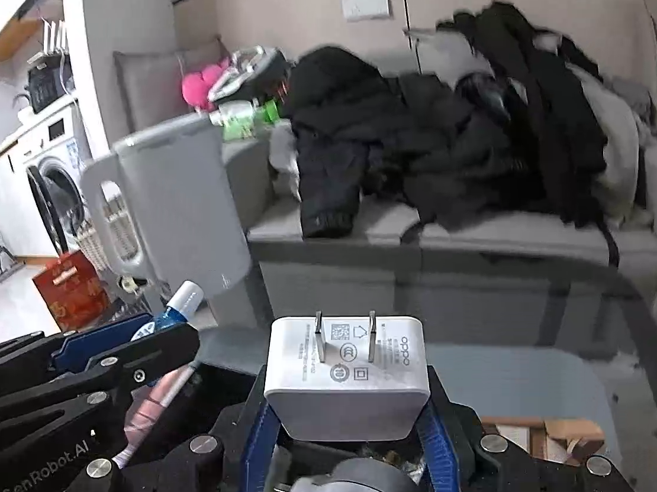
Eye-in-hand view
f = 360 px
Not the length, the width: how wide is the white charger block located at (x=345, y=398)? Something like 4.4cm.
How far away does the white charger block located at (x=345, y=398) sit from the point where this was shot? Looks like 9.4cm.
